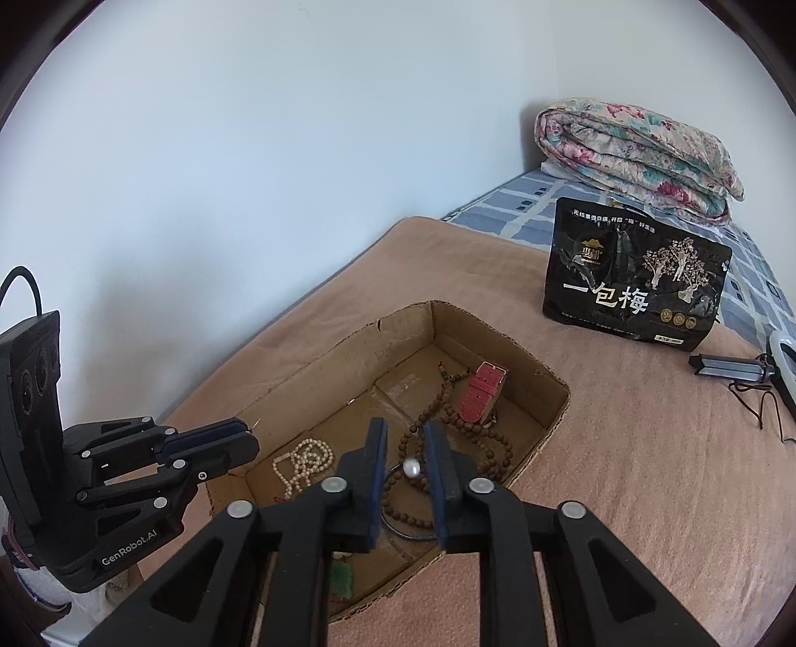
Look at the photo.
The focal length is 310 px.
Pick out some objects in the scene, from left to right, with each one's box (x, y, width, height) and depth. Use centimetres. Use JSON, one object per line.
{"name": "cardboard box", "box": [207, 302, 362, 317], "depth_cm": 30.9}
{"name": "white pearl necklace", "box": [273, 438, 61, 61], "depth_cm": 25.0}
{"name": "brown bead necklace", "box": [381, 362, 132, 167], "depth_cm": 26.8}
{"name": "red leather strap", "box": [458, 362, 49, 62], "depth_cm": 21.6}

